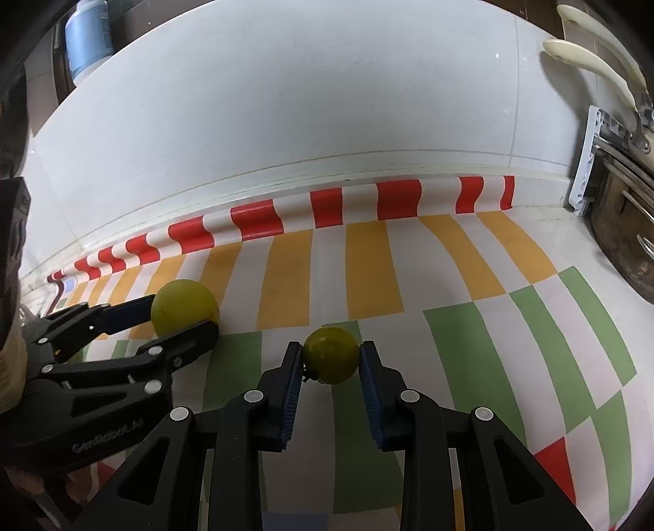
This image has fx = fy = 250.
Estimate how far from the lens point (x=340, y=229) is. Approximately 23.4 cm.
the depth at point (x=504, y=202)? It's 22.7 cm away.
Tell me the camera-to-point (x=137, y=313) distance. Close to 14.0 cm.
